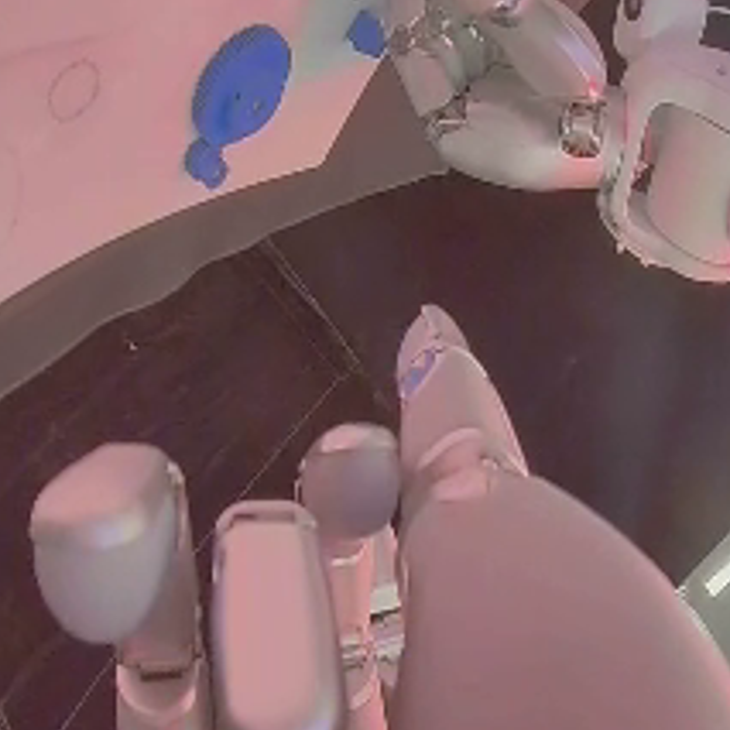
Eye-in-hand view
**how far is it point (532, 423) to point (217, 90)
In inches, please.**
41.4in

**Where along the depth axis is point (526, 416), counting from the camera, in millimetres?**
1129mm

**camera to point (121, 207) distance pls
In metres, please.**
0.254m

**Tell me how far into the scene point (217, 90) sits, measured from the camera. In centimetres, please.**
23.7cm

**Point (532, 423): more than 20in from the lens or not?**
yes

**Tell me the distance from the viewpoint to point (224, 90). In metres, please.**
0.239m

